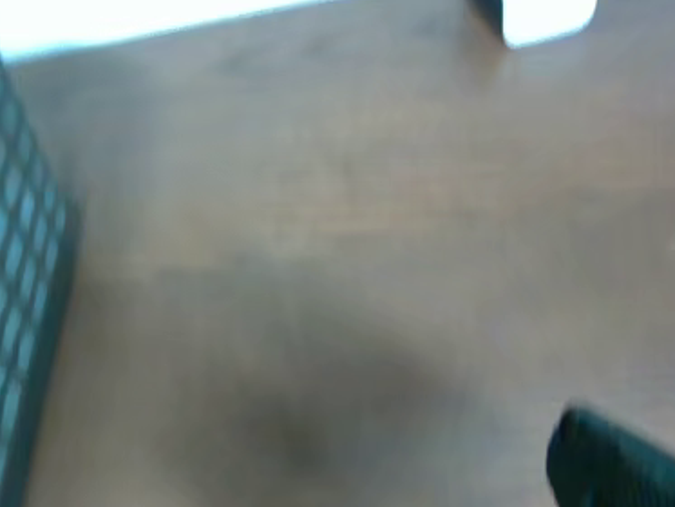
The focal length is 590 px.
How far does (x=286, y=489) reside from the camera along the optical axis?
0.33 m

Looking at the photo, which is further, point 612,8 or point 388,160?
point 612,8

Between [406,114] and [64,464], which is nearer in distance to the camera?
[64,464]

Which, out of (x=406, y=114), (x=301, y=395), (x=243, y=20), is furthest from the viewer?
(x=243, y=20)

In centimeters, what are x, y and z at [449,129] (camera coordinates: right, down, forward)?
(9.0, -10.2, 49.3)

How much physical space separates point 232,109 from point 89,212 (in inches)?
6.33

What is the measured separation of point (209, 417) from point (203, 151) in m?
0.24

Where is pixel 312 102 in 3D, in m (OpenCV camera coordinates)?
(-0.024, -0.137, 0.529)

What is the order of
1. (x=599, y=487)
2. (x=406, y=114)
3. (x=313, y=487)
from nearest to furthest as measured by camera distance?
(x=599, y=487) → (x=313, y=487) → (x=406, y=114)

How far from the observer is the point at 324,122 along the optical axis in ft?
1.67

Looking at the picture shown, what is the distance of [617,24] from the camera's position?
1.843 ft

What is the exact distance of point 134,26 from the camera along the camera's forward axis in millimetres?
624

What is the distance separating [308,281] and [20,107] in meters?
0.22

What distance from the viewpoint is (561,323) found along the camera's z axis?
382 millimetres

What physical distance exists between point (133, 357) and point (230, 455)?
0.10m

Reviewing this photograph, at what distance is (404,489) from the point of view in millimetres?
328

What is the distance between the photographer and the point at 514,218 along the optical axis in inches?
17.11

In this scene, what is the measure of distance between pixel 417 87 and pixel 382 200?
5.40 inches

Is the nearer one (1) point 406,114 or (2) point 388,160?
(2) point 388,160

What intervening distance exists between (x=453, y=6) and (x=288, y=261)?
349 mm

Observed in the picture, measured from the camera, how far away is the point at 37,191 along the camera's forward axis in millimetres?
363

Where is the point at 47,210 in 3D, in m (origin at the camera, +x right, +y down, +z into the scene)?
(-0.197, -0.029, 0.379)

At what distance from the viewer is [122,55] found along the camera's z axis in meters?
0.60
